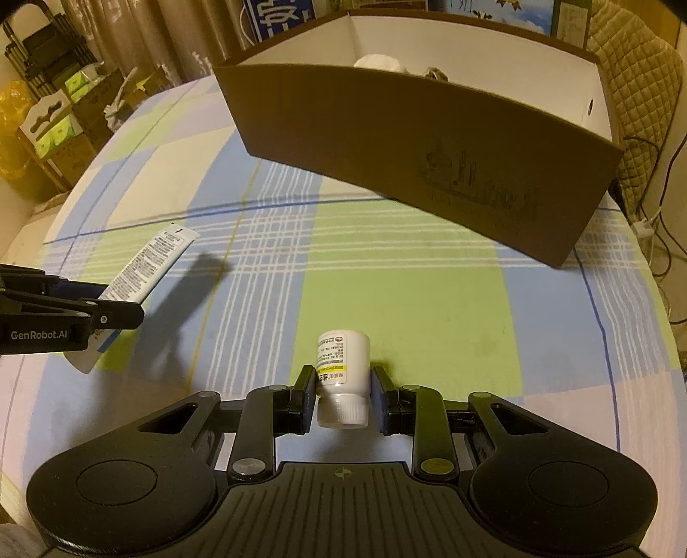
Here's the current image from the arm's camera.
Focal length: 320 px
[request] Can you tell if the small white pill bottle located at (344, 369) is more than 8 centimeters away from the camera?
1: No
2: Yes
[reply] 2
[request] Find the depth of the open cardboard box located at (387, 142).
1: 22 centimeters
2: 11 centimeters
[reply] 1
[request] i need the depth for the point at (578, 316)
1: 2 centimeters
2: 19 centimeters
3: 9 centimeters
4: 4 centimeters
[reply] 2
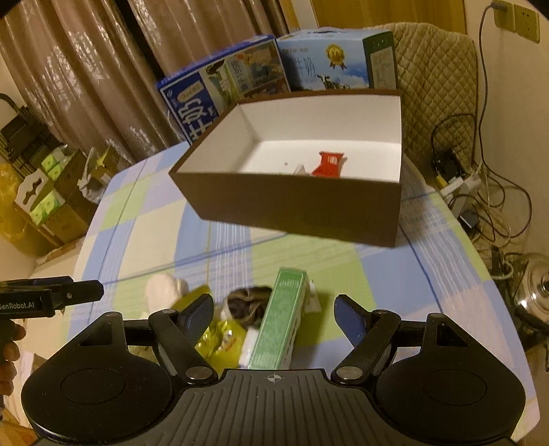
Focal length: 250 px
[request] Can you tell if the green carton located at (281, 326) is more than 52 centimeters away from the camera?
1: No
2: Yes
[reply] 1
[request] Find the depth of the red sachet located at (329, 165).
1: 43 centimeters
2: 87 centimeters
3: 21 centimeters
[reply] 1
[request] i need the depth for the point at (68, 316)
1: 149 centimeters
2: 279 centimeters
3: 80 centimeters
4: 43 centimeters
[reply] 4
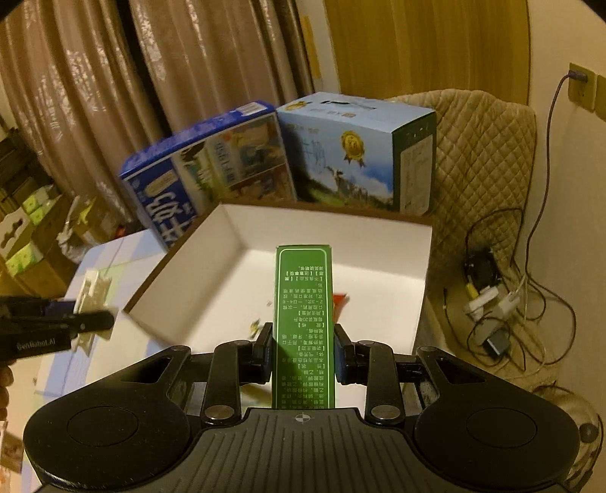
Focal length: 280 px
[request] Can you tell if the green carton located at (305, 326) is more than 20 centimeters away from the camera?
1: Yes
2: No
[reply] 2
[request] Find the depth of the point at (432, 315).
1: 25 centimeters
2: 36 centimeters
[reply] 2
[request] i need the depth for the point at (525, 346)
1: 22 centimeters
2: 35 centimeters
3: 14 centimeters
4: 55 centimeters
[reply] 4
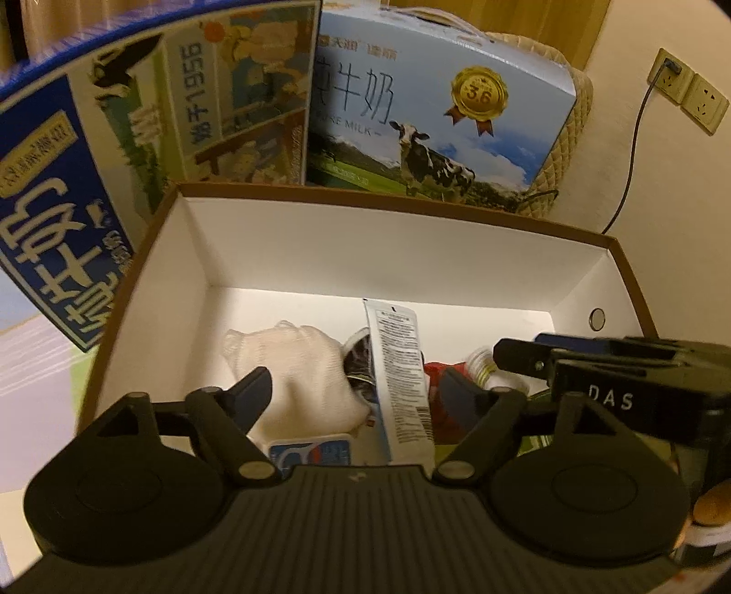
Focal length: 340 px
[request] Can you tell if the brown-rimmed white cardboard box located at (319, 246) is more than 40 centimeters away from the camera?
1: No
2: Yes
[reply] 1
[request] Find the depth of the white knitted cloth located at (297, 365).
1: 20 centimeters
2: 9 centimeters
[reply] 1
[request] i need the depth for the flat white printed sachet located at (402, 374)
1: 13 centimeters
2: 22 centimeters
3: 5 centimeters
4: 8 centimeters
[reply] 2
